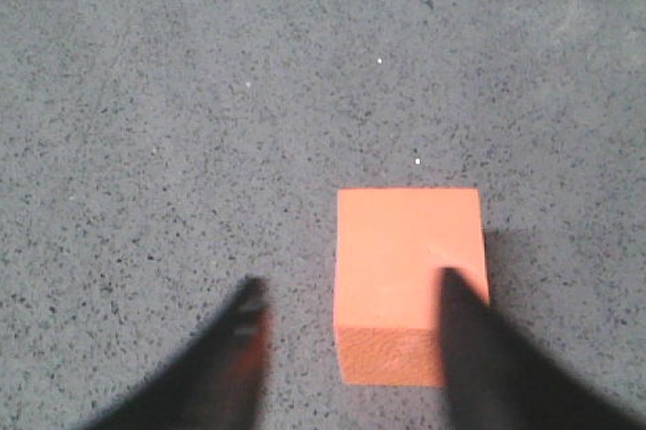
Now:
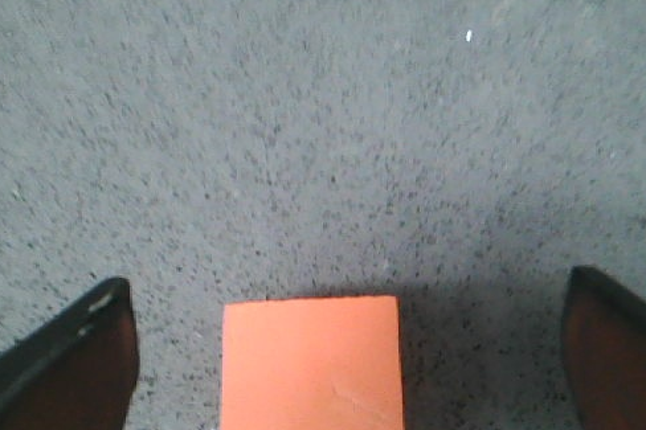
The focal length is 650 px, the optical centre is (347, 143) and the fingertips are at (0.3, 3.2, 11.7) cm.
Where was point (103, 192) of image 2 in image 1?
[225, 153]
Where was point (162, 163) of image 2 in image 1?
[273, 134]
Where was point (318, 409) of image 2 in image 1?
[415, 261]
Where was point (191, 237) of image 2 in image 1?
[296, 188]
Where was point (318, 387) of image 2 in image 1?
[415, 247]
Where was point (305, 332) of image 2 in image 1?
[404, 211]
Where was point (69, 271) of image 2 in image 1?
[195, 209]
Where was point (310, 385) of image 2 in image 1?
[408, 245]
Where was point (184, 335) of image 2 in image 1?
[289, 259]
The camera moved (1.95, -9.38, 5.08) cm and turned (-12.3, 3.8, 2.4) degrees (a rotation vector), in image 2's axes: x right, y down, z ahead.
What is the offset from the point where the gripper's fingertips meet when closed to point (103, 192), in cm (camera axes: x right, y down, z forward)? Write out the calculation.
In image 1: (225, 153)
Lens distortion: small
With the camera's turn undone = (225, 153) rotated by (12.3, -3.8, -2.4) degrees = (174, 17)
Shift in y = 17 - 192 = -175 px
Pixels from centre = 17 - 143 = -126 px
Depth = (focal length · move down - pixels from centre · move ahead) / shift = (650 · (-9.38) - (-126) · 5.08) / (-175) = (-6097 - (-640.08)) / (-175) = -5456.92 / (-175) = 31.2 cm
Right of the camera = (x - centre x) · depth / focal length = (103 - 347) · 31.2 / 650 = -11.7 cm
Down from the camera = (y - centre y) · depth / focal length = (192 - 143) · 31.2 / 650 = 2.4 cm
Offset = (right, down, depth) - fingertips = (-11.7, 2.4, 31.2) - (0.3, 3.2, 11.7) = (-12.0, -0.8, 19.5) cm
Is that point where the fingertips would close? no
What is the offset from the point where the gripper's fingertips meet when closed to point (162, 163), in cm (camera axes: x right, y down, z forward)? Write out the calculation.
In image 1: (273, 134)
Lens distortion: small
With the camera's turn undone = (273, 134) rotated by (12.3, -3.8, -2.4) degrees = (223, -5)
Shift in y = -5 - 163 = -168 px
Pixels from centre = -5 - 143 = -148 px
Depth = (focal length · move down - pixels from centre · move ahead) / shift = (650 · (-9.38) - (-148) · 5.08) / (-168) = (-6097 - (-751.84)) / (-168) = -5345.16 / (-168) = 31.8 cm
Right of the camera = (x - centre x) · depth / focal length = (162 - 347) · 31.8 / 650 = -9.1 cm
Down from the camera = (y - centre y) · depth / focal length = (163 - 143) · 31.8 / 650 = 1.0 cm
Offset = (right, down, depth) - fingertips = (-9.1, 1.0, 31.8) - (0.3, 3.2, 11.7) = (-9.4, -2.2, 20.1) cm
Is that point where the fingertips would close? no
